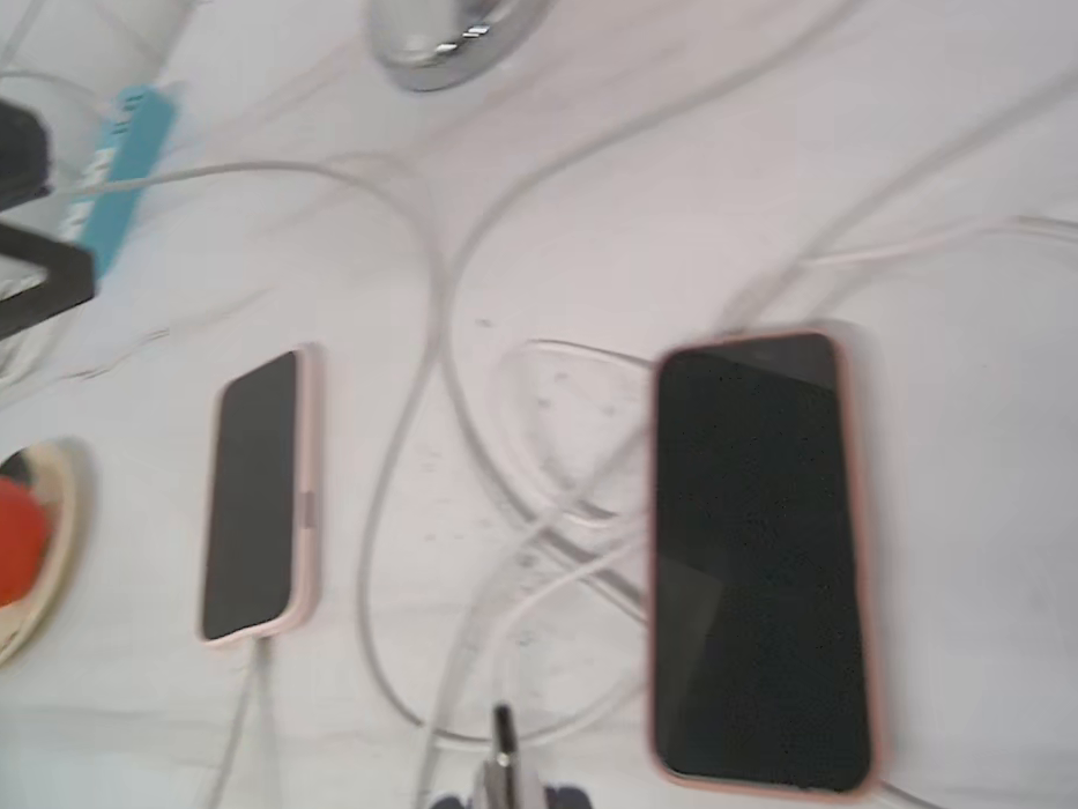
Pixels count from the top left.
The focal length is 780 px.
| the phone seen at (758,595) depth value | 11 in |
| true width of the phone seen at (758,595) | 3 in |
